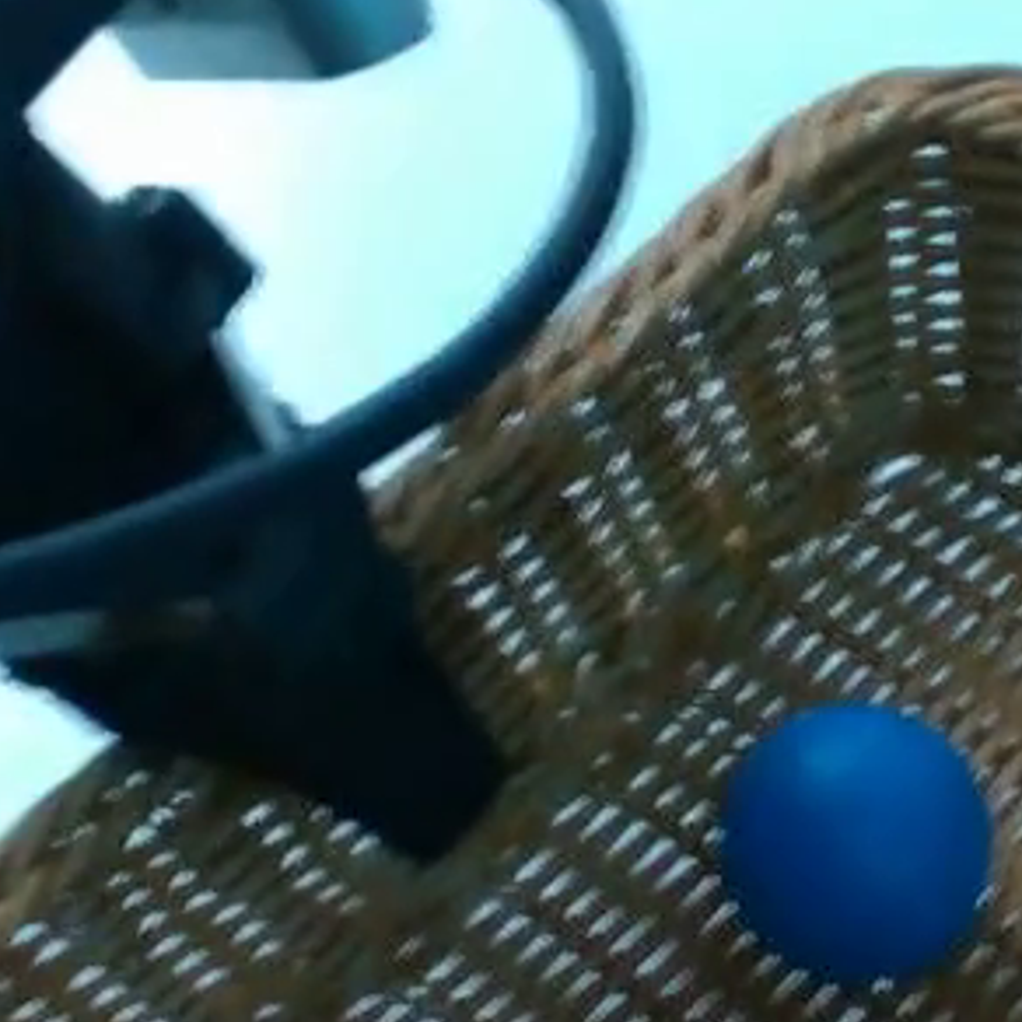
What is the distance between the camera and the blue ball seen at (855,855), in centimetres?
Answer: 35.9 cm
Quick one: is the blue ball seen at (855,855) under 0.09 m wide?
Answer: yep
